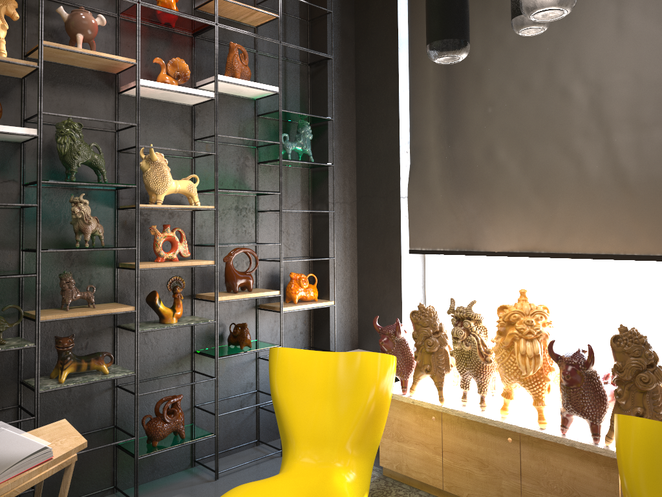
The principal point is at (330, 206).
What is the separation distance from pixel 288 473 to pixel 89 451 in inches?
42.4

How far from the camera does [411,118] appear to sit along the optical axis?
13.4 ft

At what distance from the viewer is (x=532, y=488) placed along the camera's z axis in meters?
2.72

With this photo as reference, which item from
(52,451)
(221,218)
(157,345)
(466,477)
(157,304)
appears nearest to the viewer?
(52,451)

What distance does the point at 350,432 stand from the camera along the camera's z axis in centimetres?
265

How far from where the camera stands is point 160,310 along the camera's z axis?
3.26 meters

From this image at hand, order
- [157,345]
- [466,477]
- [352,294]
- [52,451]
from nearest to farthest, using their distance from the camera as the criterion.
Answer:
[52,451] → [466,477] → [157,345] → [352,294]

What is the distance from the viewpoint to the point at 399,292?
13.5ft

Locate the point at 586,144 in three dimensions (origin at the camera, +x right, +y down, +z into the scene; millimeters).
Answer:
(1416, -346, 3175)

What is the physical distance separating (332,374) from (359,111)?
2.26 meters

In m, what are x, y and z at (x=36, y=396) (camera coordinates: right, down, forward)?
(-1.40, 0.90, 2.72)

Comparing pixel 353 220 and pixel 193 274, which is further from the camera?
pixel 353 220

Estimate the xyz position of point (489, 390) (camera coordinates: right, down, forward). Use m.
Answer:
(0.93, 1.08, 3.36)

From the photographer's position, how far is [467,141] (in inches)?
146

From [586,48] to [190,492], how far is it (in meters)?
3.34

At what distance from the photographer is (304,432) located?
2.71 m

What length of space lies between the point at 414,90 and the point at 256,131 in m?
1.16

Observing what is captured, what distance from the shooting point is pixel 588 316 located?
342cm

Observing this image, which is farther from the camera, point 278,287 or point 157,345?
point 278,287

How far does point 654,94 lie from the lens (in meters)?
2.93

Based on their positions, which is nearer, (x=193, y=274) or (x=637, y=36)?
(x=637, y=36)

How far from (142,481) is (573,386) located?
2465 millimetres

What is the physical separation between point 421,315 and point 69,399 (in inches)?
77.3
